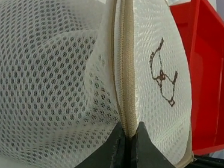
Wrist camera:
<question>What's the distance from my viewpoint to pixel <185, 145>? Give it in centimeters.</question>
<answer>Around 20.4 centimetres.</answer>
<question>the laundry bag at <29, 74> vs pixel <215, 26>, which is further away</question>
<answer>Pixel <215, 26>.</answer>
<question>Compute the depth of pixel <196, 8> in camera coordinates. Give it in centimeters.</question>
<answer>Around 38.2 centimetres.</answer>
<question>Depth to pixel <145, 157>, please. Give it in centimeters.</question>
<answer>Around 8.5 centimetres.</answer>
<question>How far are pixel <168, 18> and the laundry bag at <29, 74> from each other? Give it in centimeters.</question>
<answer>Around 11.7 centimetres.</answer>
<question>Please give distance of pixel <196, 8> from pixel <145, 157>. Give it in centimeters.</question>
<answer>Around 36.0 centimetres.</answer>
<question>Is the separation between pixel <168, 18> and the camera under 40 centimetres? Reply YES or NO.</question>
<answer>YES.</answer>
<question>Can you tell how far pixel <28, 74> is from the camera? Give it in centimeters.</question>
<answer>Around 18.0 centimetres.</answer>
